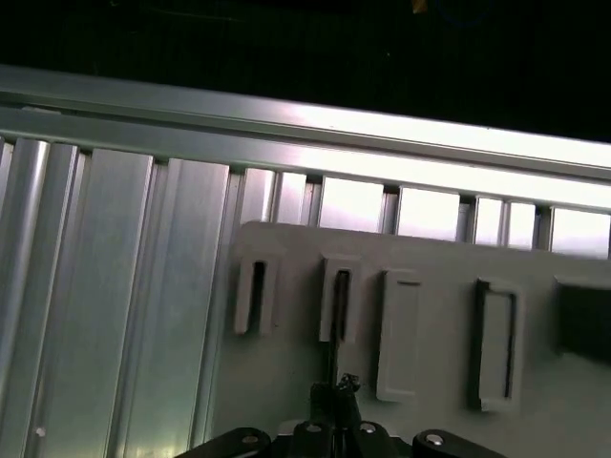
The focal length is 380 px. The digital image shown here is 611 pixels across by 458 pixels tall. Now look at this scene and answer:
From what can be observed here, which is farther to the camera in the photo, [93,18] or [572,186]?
[93,18]

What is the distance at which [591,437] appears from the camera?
181mm

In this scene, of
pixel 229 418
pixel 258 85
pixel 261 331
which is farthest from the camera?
pixel 258 85

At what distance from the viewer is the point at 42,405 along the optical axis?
0.185 metres

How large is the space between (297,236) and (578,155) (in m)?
0.154

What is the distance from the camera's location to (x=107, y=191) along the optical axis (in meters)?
0.191

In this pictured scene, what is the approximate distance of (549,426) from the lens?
0.182m

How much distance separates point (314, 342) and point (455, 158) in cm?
11.9

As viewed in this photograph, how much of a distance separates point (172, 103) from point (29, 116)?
7.4cm

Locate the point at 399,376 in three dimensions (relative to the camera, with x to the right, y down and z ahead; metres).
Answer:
(0.044, 0.065, 0.173)

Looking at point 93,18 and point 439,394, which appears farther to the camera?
point 93,18

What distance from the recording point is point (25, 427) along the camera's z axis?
0.184 metres

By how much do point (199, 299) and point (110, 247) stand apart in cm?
5.2

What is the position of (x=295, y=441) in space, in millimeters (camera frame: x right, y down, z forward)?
(-2, 56, 102)

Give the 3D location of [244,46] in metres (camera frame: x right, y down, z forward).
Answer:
(-0.156, -0.495, 0.990)

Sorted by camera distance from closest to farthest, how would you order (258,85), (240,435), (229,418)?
(240,435), (229,418), (258,85)

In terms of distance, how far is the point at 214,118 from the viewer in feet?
0.634

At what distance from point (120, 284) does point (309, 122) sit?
0.412 feet

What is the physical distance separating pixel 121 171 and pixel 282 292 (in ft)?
0.336

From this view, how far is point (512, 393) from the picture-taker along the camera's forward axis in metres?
0.171

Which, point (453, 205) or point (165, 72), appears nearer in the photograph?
point (453, 205)

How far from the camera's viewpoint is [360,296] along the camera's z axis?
0.172m

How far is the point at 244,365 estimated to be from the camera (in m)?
0.183
